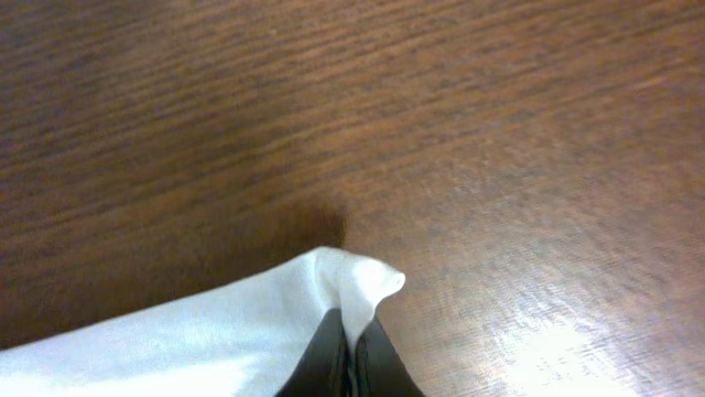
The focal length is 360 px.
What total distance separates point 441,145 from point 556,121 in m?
0.037

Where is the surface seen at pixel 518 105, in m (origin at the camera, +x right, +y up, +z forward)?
(0.052, 0.028, 0.110)

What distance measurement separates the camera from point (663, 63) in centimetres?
11.0

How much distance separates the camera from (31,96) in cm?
10.9

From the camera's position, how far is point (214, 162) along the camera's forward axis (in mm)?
110

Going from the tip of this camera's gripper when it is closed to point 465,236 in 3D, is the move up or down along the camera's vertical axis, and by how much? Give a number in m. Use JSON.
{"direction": "up", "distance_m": 0.023}

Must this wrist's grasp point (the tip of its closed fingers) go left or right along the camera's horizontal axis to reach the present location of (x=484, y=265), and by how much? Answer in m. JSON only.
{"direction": "right", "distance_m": 0.042}

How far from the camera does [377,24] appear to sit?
109 mm

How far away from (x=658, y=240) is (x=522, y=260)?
4.4cm

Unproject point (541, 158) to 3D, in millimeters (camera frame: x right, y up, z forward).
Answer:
(60, 12, 111)

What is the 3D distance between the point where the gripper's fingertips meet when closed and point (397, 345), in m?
0.027

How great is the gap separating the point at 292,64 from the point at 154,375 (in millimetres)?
103

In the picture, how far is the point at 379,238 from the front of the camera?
0.366 ft

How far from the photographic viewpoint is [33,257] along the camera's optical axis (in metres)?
0.111

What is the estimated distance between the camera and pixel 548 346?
11.3 cm

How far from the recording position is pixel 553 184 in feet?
0.364

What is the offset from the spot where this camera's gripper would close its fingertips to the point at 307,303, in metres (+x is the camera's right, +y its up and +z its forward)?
(-0.012, 0.004, 0.008)

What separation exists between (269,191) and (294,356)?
50 mm

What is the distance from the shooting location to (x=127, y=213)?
111 millimetres

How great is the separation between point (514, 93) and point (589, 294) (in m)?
0.068

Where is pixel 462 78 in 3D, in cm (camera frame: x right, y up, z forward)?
(3.5, 3.6, 11.0)

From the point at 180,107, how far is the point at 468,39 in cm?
9.1
